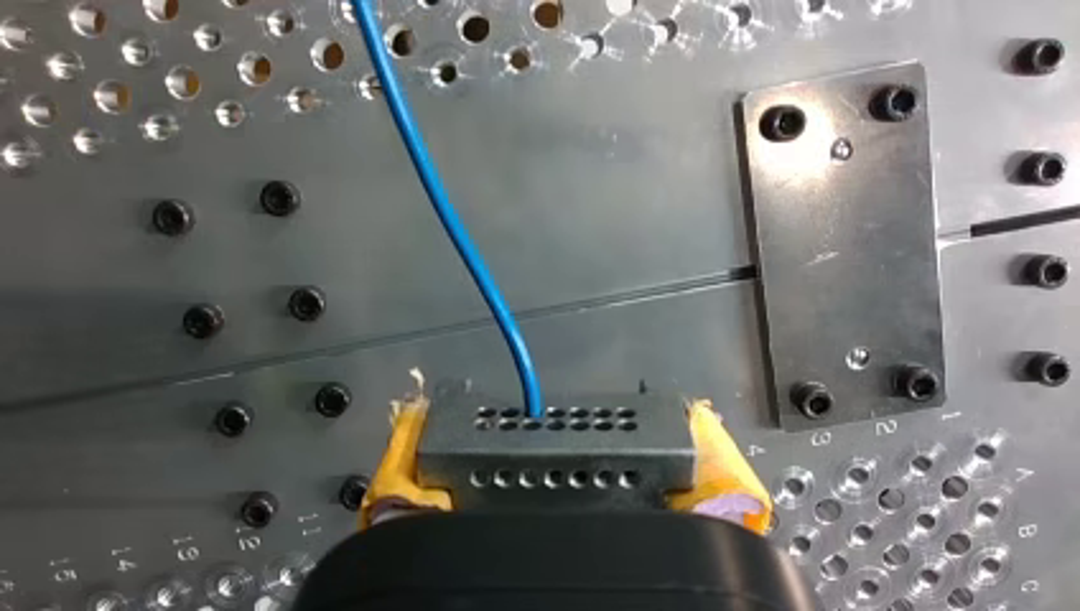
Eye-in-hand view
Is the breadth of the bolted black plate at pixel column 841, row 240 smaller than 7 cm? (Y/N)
Y.

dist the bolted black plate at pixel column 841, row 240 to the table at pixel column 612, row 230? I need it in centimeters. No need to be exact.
~6 cm.

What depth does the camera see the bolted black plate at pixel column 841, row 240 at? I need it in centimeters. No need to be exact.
~22 cm.

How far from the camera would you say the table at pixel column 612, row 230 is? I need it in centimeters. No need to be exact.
~22 cm.

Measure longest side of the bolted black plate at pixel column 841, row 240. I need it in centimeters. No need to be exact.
~10 cm.

